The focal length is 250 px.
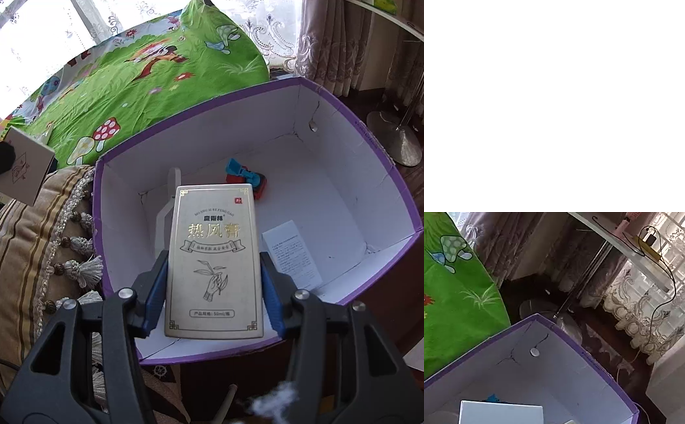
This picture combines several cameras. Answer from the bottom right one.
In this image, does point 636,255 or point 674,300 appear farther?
point 674,300

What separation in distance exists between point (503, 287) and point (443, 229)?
41.64 inches

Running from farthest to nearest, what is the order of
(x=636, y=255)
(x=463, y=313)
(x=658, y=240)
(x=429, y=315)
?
(x=658, y=240) > (x=636, y=255) > (x=463, y=313) > (x=429, y=315)

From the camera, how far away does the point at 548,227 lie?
140.3 cm

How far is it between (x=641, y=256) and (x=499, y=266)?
670 mm

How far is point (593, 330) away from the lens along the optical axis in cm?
181.7

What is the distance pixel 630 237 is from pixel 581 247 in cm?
41.6

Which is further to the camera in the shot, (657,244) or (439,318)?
(657,244)

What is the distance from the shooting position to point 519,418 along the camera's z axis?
4.18 inches

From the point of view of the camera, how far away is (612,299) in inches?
69.57

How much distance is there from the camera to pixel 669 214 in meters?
1.423

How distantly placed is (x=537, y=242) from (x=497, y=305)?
112.7cm

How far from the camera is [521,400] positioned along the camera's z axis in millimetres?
406

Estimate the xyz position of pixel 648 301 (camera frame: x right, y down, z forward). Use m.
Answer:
(0.635, -0.128, 1.599)

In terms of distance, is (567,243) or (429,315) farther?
(567,243)

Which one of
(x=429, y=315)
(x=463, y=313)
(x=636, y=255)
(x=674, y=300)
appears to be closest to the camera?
(x=429, y=315)

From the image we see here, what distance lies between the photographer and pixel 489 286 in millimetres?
401

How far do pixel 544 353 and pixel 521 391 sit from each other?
77mm

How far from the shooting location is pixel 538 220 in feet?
4.052

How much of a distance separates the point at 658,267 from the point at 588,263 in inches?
21.66

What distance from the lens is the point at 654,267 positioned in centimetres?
101.6

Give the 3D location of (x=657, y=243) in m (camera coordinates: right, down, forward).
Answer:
(0.590, -0.432, 1.295)

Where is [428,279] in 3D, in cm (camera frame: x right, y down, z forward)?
(-18.8, -6.6, 34.8)
